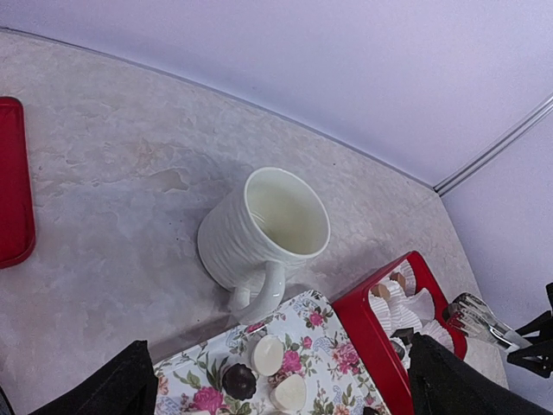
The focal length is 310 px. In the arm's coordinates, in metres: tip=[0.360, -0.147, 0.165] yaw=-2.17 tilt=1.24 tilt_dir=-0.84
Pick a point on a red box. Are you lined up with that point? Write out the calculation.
Red box: at (369, 339)
Spot straight below the gripper: (165, 388)
Offset right in the image ≈ 0.192 m
Offset up in the image ≈ 0.061 m
Image right, in the arm's axes = (cos(yaw), sin(yaw)) = (cos(-2.17), sin(-2.17)) = (-0.564, -0.826)
Image up, in the arm's axes = (-sin(yaw), cos(yaw)) = (0.826, -0.564)
Move = offset right × image right + offset up × image up = 0.192 × (-0.564, -0.826) + 0.061 × (0.826, -0.564) = (-0.058, -0.193) m
Target = tip + move = (0.360, -0.147) + (-0.058, -0.193) = (0.302, -0.340) m
Distance to move = √((-0.058)² + (-0.193)²) = 0.202 m
Lined up (within 0.02 m)? 0.202 ≥ 0.02, so no
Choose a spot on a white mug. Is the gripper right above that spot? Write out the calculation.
White mug: at (252, 231)
Spot straight below the gripper: (165, 388)
Offset right in the image ≈ 0.028 m
Offset up in the image ≈ 0.111 m
Image right, in the arm's axes = (cos(yaw), sin(yaw)) = (cos(-2.17), sin(-2.17)) = (-0.564, -0.826)
Image up, in the arm's axes = (-sin(yaw), cos(yaw)) = (0.826, -0.564)
Move = offset right × image right + offset up × image up = 0.028 × (-0.564, -0.826) + 0.111 × (0.826, -0.564) = (0.076, -0.086) m
Target = tip + move = (0.360, -0.147) + (0.076, -0.086) = (0.436, -0.233) m
Distance to move = √(0.076² + (-0.086)²) = 0.115 m
Lined up (within 0.02 m)? 0.115 ≥ 0.02, so no
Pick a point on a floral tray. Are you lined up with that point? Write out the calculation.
Floral tray: at (320, 352)
Spot straight below the gripper: (165, 388)
Offset right in the image ≈ 0.154 m
Offset up in the image ≈ 0.053 m
Image right, in the arm's axes = (cos(yaw), sin(yaw)) = (cos(-2.17), sin(-2.17)) = (-0.564, -0.826)
Image up, in the arm's axes = (-sin(yaw), cos(yaw)) = (0.826, -0.564)
Move = offset right × image right + offset up × image up = 0.154 × (-0.564, -0.826) + 0.053 × (0.826, -0.564) = (-0.043, -0.157) m
Target = tip + move = (0.360, -0.147) + (-0.043, -0.157) = (0.317, -0.304) m
Distance to move = √((-0.043)² + (-0.157)²) = 0.163 m
Lined up (within 0.02 m)? 0.163 ≥ 0.02, so no
